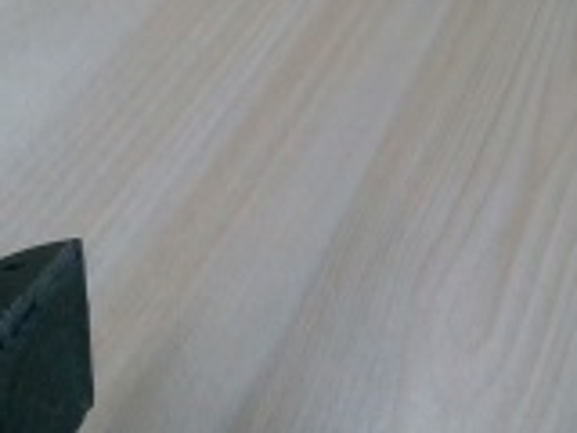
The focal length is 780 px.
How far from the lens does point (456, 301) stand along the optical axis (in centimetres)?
16.5

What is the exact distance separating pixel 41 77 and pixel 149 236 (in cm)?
3.8

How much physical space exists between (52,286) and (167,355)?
55 mm

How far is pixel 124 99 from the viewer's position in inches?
6.18

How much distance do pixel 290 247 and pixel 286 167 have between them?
18 millimetres

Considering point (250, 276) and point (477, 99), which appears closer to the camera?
point (250, 276)

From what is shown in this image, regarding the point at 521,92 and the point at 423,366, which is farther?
the point at 521,92

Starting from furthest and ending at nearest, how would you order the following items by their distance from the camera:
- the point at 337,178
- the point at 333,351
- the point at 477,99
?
the point at 477,99, the point at 337,178, the point at 333,351

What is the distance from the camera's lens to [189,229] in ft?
0.488

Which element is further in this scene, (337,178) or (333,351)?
(337,178)

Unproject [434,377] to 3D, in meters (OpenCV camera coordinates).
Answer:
(0.029, 0.032, 0.154)

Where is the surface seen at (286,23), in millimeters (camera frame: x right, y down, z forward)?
(0, -45, 184)

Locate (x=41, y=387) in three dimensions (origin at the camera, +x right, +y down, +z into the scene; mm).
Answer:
(-26, 18, 81)

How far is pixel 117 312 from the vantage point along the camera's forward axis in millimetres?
136

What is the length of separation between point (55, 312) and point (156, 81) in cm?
8.8

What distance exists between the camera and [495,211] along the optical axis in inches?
7.14

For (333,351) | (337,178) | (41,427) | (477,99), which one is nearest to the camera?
(41,427)

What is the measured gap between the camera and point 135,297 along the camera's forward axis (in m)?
0.138

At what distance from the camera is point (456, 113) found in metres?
0.192

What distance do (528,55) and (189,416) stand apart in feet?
0.458

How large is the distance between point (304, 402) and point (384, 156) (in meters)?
0.062

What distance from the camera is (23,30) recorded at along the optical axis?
15.6cm

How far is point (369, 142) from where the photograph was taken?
177mm
